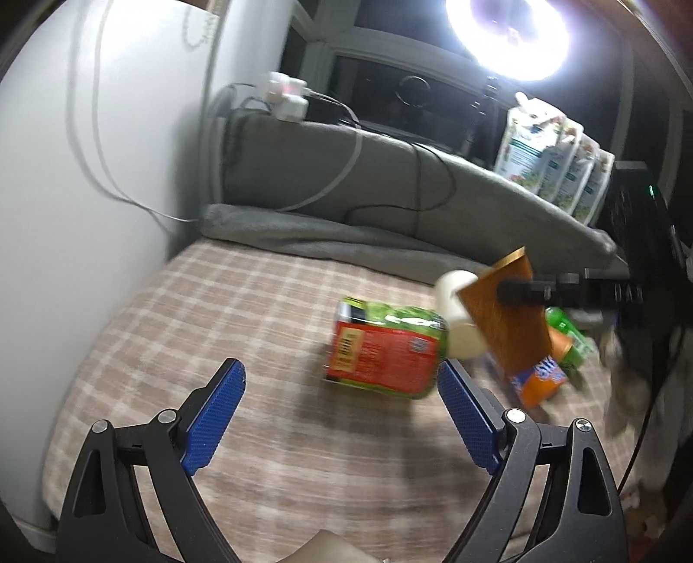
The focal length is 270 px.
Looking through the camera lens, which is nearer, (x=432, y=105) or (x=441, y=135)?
(x=432, y=105)

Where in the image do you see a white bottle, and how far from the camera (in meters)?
(458,320), 0.266 meters

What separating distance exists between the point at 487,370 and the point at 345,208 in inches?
12.45

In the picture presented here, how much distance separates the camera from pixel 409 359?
0.196m

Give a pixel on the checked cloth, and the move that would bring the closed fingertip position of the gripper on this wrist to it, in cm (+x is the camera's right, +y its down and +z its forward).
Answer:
(216, 312), offset (-14.0, -0.7, 14.6)

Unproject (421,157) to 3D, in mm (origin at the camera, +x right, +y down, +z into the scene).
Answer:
(118, -193, 349)

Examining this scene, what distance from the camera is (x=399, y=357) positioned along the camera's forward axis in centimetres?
19.7

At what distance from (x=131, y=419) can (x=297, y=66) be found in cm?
115.6

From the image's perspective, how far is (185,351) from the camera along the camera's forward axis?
0.740 ft

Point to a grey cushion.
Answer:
(346,190)

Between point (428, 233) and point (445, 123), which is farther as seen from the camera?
point (445, 123)

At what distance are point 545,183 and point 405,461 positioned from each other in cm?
60.2

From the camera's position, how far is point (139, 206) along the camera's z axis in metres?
0.280

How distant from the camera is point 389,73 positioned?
83.6 centimetres

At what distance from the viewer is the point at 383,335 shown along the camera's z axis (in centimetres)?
20.1

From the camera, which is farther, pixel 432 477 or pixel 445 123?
pixel 445 123

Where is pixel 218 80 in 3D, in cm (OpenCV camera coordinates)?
(-21.3, -35.8, 32.0)

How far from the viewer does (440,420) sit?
22.5 cm

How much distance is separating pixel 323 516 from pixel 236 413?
0.108m

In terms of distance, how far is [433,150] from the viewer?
1.155ft
